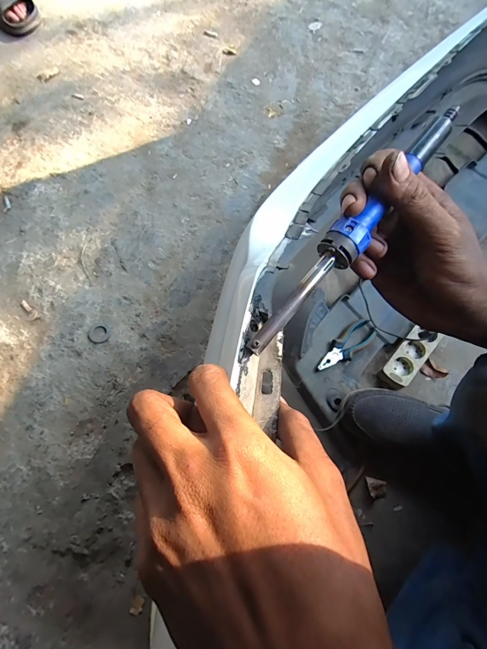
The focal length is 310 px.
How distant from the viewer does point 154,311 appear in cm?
67.2

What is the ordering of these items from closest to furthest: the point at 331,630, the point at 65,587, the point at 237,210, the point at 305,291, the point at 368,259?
the point at 331,630
the point at 305,291
the point at 368,259
the point at 65,587
the point at 237,210

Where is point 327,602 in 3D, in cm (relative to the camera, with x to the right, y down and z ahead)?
(2.8, 9.3, 10.4)

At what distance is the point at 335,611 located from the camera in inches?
4.07

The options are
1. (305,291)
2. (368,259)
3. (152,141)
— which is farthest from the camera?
(152,141)

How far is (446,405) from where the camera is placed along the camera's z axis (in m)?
0.616

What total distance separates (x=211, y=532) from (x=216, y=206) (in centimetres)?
72.6

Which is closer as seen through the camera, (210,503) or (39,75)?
(210,503)

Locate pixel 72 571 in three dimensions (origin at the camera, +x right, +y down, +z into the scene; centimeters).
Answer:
(-29.7, 42.9, 53.9)

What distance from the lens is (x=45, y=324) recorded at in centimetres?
67.2

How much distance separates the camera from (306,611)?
4.04 inches

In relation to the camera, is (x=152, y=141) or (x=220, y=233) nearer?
(x=220, y=233)

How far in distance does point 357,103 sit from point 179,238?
61.3 centimetres

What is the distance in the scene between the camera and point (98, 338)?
2.175ft

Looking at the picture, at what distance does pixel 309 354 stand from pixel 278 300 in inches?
5.00

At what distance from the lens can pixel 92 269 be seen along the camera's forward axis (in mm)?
717

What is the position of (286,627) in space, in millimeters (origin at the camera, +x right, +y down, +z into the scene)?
(14, 100, 102)

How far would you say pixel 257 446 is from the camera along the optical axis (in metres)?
0.129

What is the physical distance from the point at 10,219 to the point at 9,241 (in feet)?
0.206

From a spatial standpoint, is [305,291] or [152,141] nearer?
[305,291]

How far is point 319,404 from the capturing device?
60.9 centimetres

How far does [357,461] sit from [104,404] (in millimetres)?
505

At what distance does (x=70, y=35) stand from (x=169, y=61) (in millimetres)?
317
